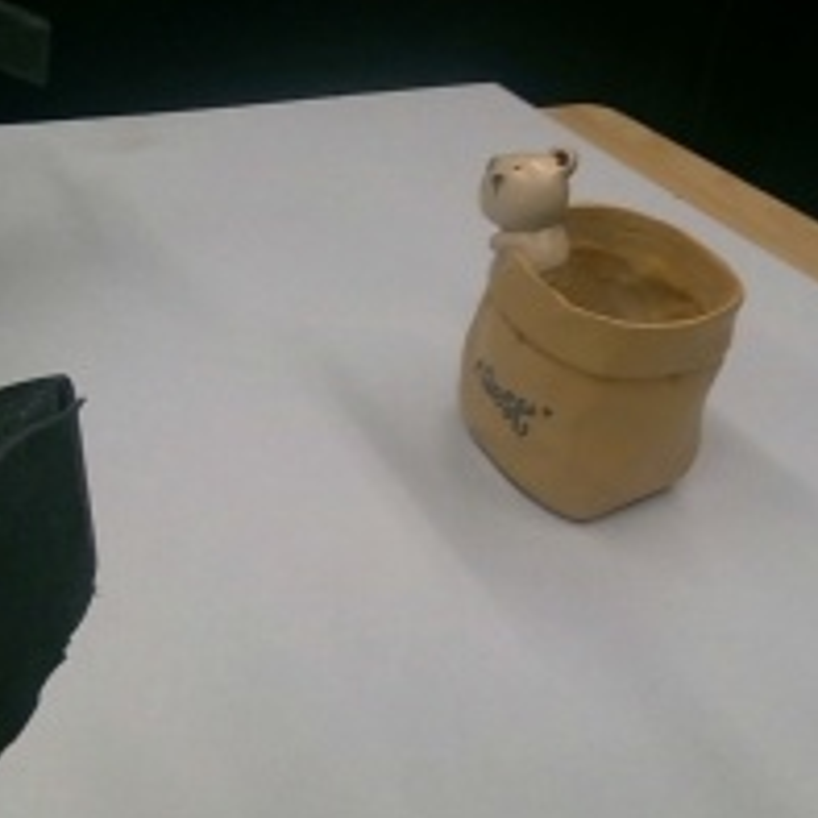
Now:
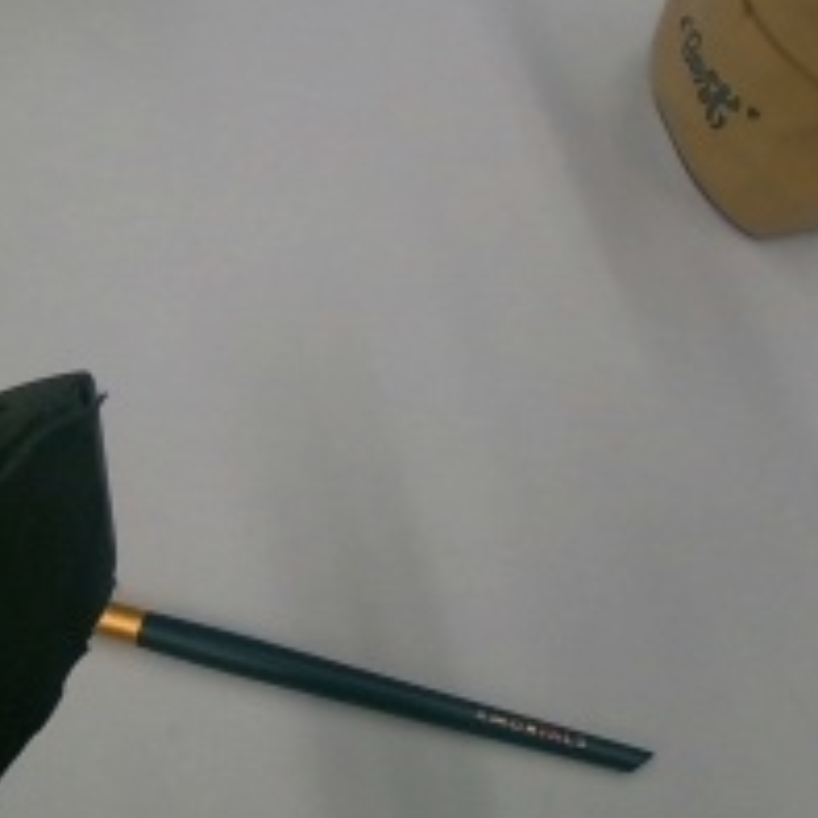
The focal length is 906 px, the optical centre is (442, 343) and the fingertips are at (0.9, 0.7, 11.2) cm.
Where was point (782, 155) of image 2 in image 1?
[578, 441]
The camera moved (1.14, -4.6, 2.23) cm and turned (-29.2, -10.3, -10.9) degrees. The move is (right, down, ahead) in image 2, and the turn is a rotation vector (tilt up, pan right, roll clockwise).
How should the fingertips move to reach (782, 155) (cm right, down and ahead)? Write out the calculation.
Match in image 1: (578, 441)
Lens distortion: small
With the camera's turn undone = (578, 441) rotated by (29.2, 10.3, 10.9) degrees = (795, -1)
Parallax in y = -1 − 155 = -156 px
Pixels from centre = -1 − 343 = -344 px
Depth = (focal length × move down − pixels from centre × move ahead) ÷ parallax = (906 × (-4.6) − (-344) × 2.23) ÷ (-156) = (-4167.6 − (-767.12)) ÷ (-156) = -3400.48 ÷ (-156) = 21.8 cm
Right of the camera = (x − centre x) × depth ÷ focal length = (782 − 442) × 21.8 ÷ 906 = 8.2 cm
Down from the camera = (y − centre y) × depth ÷ focal length = (155 − 343) × 21.8 ÷ 906 = -4.5 cm
From the fingertips = (right, down, depth) − fingertips = (8.2, -4.5, 21.8) − (0.9, 0.7, 11.2) = (7.3, -5.2, 10.6) cm
Would the fingertips close on that exact spot? no
